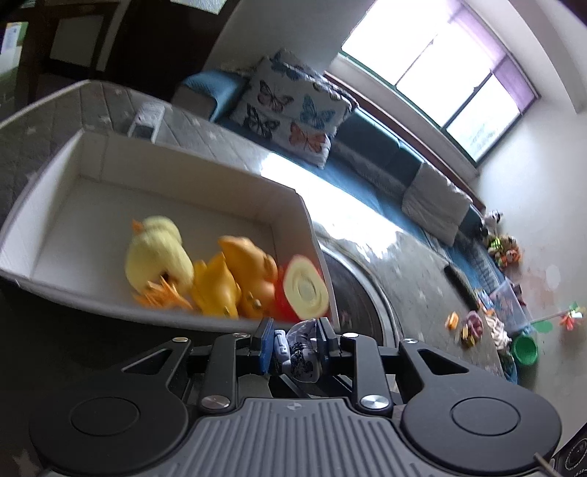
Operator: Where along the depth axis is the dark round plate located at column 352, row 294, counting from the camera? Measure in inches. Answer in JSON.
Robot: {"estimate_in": 15.5}
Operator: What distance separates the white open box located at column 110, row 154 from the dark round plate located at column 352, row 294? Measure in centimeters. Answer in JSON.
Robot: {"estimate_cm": 36.8}
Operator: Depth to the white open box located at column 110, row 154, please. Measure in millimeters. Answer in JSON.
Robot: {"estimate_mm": 232}
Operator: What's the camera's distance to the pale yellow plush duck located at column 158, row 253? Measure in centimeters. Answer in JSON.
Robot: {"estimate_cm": 18.9}
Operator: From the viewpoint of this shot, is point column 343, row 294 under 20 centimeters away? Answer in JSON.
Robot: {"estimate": false}
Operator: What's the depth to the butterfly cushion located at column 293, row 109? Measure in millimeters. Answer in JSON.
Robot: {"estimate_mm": 1387}
